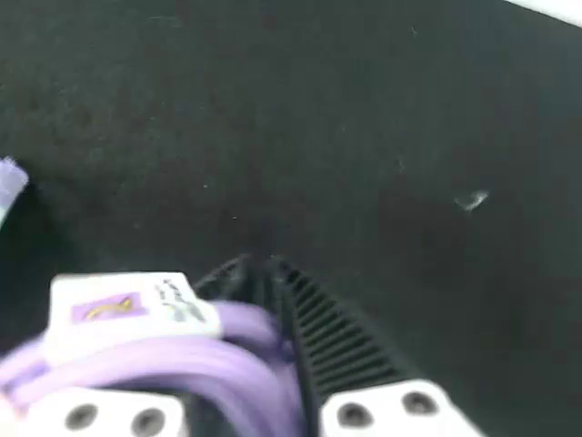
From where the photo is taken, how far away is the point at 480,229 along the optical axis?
0.291 m

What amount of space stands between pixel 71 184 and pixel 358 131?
0.190 meters

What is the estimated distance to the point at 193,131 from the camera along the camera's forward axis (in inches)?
10.63

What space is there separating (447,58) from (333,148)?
11.6 cm

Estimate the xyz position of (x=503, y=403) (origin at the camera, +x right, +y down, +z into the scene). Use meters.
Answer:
(0.137, 0.123, 0.275)

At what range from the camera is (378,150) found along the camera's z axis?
0.288m

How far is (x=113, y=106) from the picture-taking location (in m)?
0.264

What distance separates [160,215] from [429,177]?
0.185 metres

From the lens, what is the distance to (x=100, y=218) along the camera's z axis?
253 mm

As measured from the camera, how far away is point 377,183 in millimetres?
285

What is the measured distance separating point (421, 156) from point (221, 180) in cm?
14.2

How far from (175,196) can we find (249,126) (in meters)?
0.068

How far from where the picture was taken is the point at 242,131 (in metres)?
0.275

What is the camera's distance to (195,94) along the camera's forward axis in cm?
27.4

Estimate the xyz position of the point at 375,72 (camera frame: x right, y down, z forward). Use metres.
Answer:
(0.055, -0.106, 0.298)

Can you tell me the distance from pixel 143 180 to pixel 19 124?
82mm

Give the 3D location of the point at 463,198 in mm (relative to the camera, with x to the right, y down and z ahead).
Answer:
(117, -14, 293)

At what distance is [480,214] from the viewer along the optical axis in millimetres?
293
